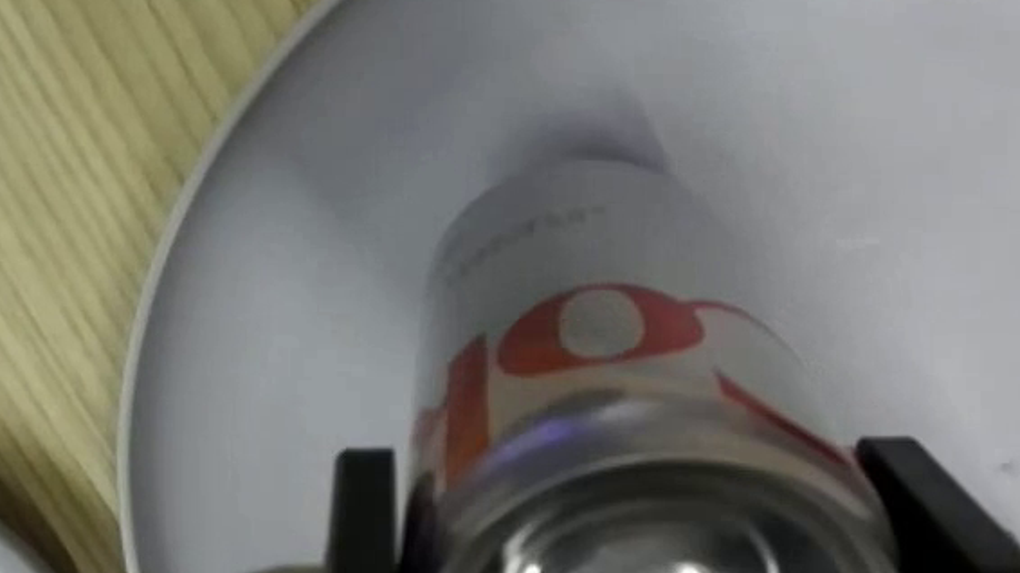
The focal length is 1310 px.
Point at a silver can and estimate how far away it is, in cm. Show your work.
Pixel: (651, 550)
Opposite edges: (415, 478), (867, 487)
Apparent span = sqrt((867 - 415)**2 + (487 - 478)**2) = 452 px
Physical span ~ 5.0 cm
Distance = focal length * physical span / apparent span = 1310 * 5.0 / 452 = 14.5 cm
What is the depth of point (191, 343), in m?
0.26
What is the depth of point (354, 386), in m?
0.26
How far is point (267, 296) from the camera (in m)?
0.26
